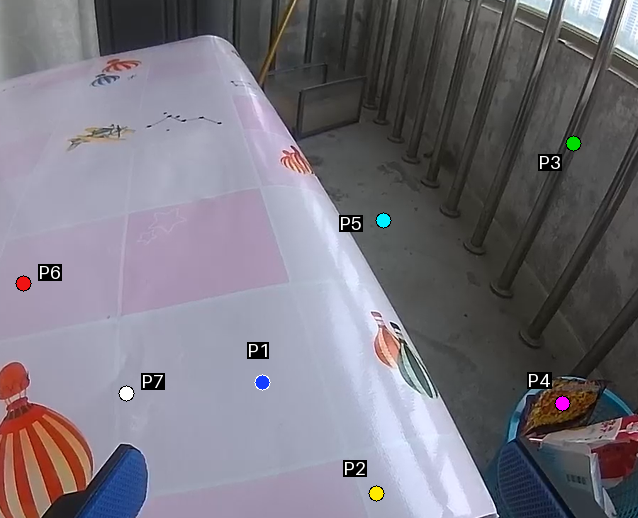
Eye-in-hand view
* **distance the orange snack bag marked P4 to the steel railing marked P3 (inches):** 19.2
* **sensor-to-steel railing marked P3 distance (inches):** 28.0
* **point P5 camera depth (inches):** 44.0
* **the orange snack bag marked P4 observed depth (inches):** 20.3
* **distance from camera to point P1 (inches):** 7.6
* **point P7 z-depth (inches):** 7.2
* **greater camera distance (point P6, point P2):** point P6
